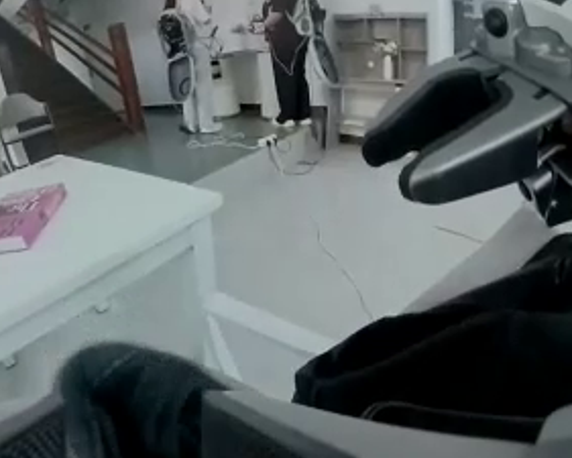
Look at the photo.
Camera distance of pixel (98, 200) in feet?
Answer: It's 1.8 ft away.
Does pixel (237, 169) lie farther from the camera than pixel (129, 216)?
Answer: Yep
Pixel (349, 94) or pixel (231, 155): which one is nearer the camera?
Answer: Pixel (231, 155) is nearer the lens.
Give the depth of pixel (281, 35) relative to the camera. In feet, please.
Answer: Around 8.6 ft.
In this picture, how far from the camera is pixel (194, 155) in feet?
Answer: I'd say 8.0 ft.
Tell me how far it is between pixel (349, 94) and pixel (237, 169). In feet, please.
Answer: About 5.1 ft, straight-line.
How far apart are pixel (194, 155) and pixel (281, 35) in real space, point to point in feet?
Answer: Estimated: 4.5 ft.
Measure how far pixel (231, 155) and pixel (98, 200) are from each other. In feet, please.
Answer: Straight line: 6.3 ft.
